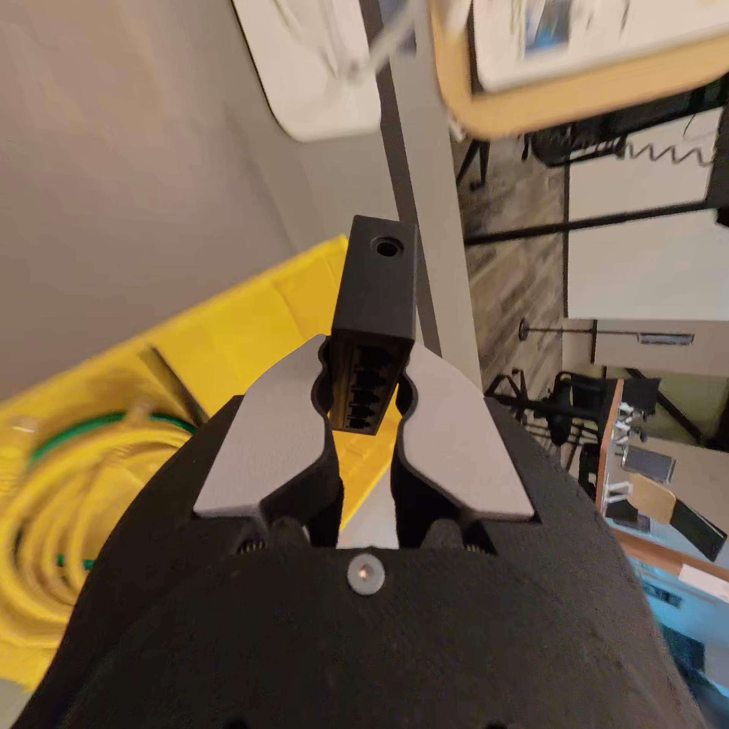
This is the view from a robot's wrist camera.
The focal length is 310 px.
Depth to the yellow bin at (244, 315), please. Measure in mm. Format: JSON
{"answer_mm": 281}
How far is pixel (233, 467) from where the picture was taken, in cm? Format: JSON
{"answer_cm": 7.0}
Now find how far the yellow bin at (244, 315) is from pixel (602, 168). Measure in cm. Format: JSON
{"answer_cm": 445.9}
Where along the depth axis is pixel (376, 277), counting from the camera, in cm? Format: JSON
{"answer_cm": 9.7}
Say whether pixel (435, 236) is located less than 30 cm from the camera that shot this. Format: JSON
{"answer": false}
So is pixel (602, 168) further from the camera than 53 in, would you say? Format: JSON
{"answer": true}
